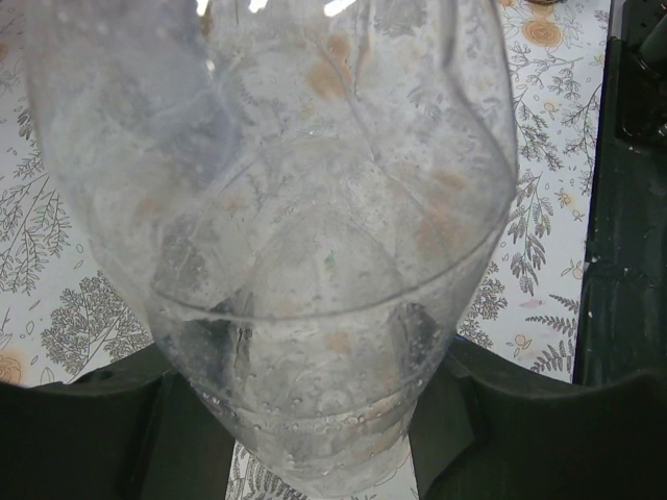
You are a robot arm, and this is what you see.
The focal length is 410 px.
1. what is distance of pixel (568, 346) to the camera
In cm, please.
27.8cm
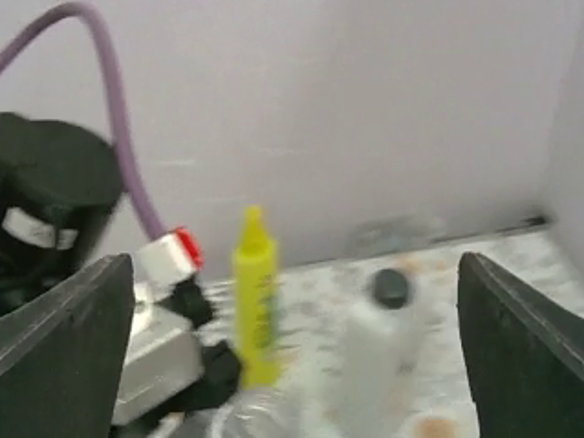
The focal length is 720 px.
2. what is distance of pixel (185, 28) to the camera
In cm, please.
68.6cm
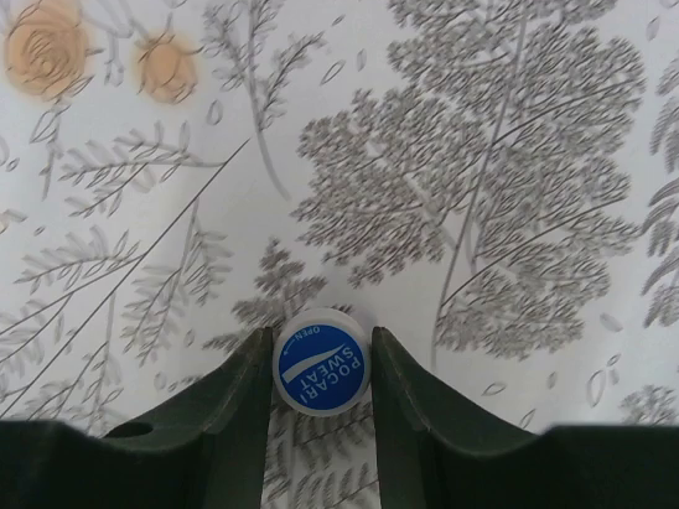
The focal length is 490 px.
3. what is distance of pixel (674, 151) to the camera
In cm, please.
15.3cm
